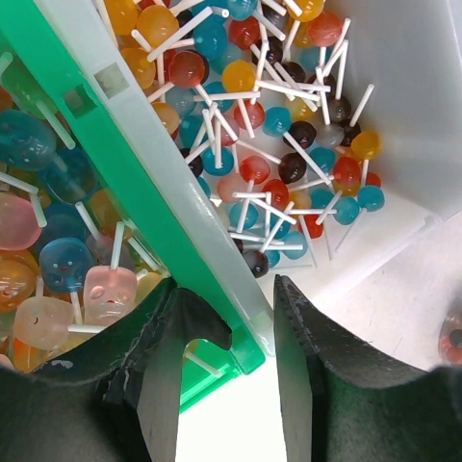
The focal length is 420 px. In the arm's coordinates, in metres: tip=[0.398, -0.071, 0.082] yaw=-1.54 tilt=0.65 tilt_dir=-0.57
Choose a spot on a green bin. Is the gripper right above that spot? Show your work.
Green bin: at (110, 144)
Spot straight below the gripper: (230, 287)
Gap right in the image ≈ -0.037 m
Gap up in the image ≈ 0.054 m
Image right, in the arm's axes = (cos(yaw), sin(yaw)) = (cos(-1.54), sin(-1.54)) = (0.031, -1.000)
Image up, in the arm's axes = (-sin(yaw), cos(yaw)) = (1.000, 0.031)
Move = gap right × image right + gap up × image up = -0.037 × (0.031, -1.000) + 0.054 × (1.000, 0.031) = (0.053, 0.039) m
New position = tip + move = (0.398, -0.071) + (0.053, 0.039) = (0.451, -0.032) m
Length of the move = √(0.053² + 0.039²) = 0.066 m
Lined up (within 0.02 m)? 0.066 ≥ 0.02, so no
